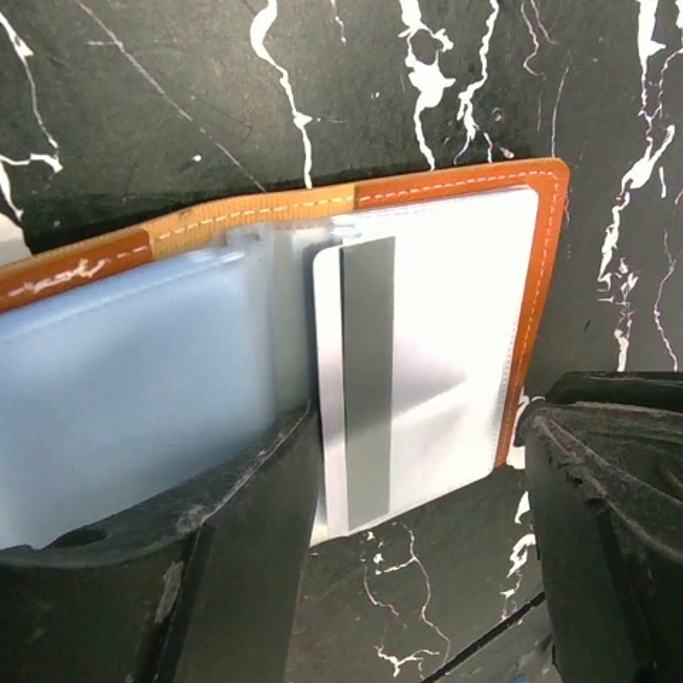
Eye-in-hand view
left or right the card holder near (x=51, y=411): left
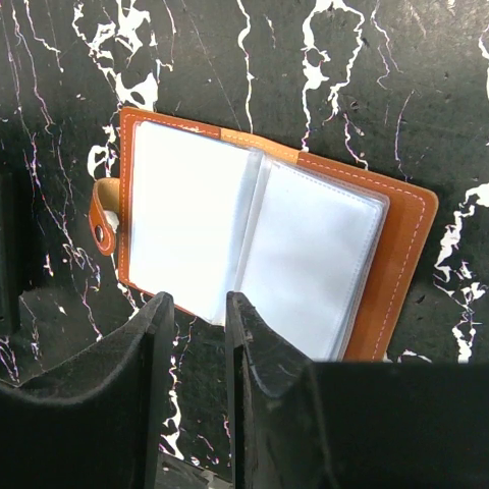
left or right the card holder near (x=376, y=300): right
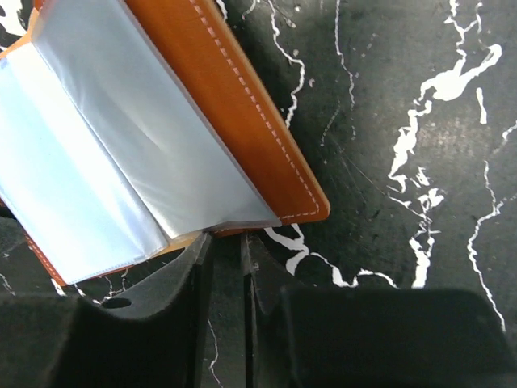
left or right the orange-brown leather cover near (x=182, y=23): left
